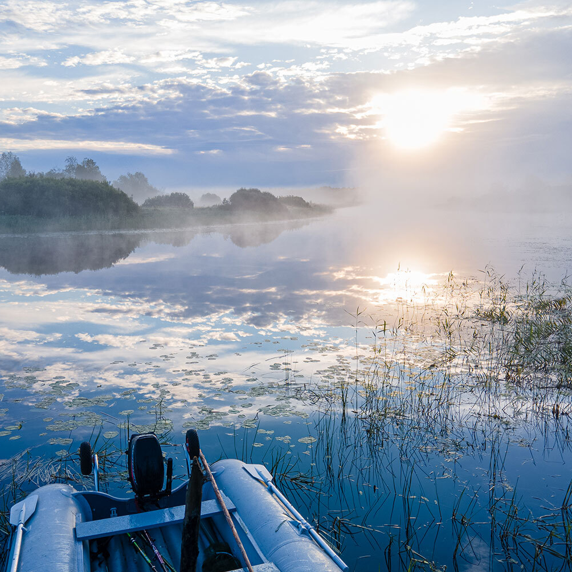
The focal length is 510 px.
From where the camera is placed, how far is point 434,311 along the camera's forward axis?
10081 millimetres

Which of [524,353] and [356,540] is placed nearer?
[356,540]

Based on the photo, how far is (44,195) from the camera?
32.2 m

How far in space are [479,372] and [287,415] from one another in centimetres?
292

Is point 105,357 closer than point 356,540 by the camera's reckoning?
No

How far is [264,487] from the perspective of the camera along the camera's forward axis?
3.51 meters

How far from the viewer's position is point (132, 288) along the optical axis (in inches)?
521

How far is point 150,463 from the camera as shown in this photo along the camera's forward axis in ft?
11.6

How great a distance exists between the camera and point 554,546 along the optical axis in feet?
11.6

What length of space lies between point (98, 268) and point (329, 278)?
7.61 m

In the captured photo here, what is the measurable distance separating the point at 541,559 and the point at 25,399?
216 inches

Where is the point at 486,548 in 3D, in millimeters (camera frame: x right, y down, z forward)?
(1386, 1820, 3548)

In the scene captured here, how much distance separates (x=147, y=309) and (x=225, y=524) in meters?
8.07

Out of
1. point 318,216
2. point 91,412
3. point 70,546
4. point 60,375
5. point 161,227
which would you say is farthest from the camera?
point 318,216

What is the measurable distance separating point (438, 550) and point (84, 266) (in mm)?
15605

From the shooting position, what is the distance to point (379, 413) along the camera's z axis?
565cm

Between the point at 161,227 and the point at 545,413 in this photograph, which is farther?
the point at 161,227

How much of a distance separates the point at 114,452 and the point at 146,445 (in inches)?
57.6

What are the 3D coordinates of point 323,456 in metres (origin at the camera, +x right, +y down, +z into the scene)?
(0.36, 1.60, 4.80)

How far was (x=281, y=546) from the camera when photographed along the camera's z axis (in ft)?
9.35

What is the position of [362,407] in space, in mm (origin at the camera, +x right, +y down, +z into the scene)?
(859, 1375, 5789)

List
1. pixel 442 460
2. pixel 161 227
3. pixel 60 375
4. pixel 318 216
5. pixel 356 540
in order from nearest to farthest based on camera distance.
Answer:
pixel 356 540
pixel 442 460
pixel 60 375
pixel 161 227
pixel 318 216

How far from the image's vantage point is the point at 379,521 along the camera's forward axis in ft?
12.7
